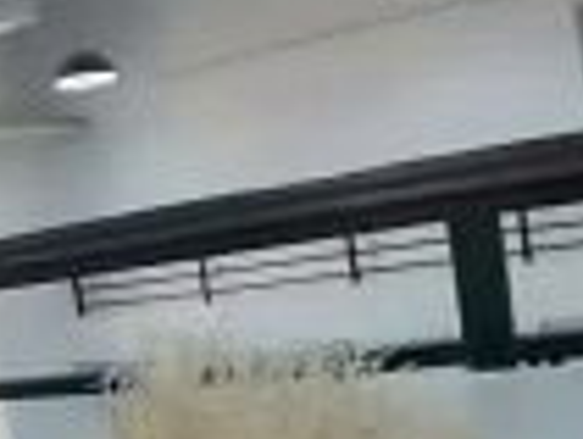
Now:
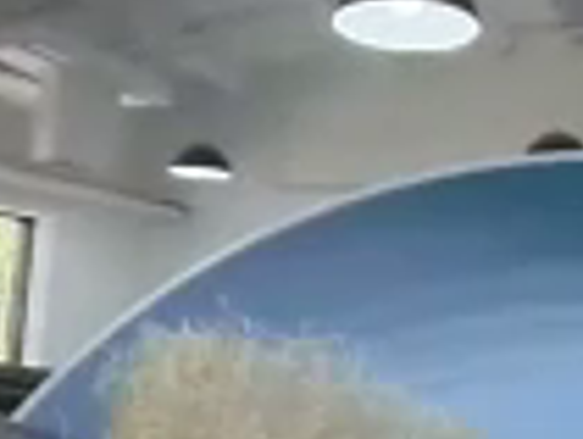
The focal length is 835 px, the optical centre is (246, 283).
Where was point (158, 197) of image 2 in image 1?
[51, 117]
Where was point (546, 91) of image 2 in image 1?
out of view
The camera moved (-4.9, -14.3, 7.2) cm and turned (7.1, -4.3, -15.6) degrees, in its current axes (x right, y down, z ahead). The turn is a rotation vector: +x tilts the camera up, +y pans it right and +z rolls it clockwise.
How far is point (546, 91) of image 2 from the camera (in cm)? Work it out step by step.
In image 1: out of view, so can't triangulate
Depth by eye ≈ 625.7 cm
